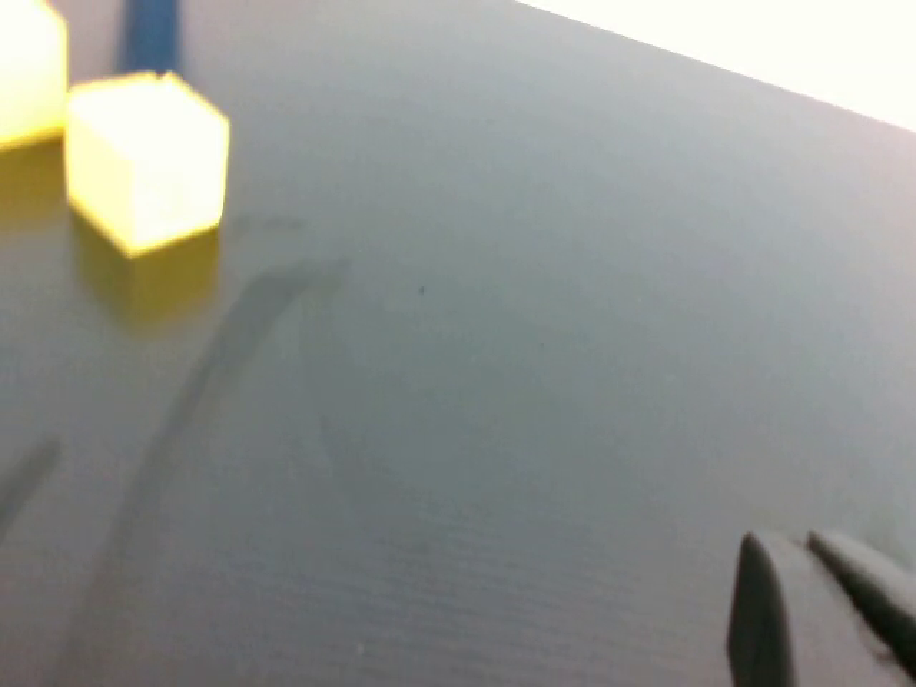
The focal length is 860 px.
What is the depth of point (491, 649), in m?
0.216
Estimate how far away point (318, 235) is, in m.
0.322
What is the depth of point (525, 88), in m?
0.464
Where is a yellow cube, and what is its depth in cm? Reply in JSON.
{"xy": [148, 161], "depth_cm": 27.0}
